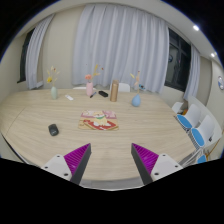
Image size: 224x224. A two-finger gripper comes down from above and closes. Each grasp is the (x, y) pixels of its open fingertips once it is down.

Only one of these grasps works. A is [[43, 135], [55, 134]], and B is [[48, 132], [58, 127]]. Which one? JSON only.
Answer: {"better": "B", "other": "finger_hits_object"}

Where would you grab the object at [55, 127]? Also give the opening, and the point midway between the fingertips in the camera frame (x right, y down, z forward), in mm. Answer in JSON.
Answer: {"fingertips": [[48, 132], [59, 127]], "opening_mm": 82, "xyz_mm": [-355, 114, 435]}

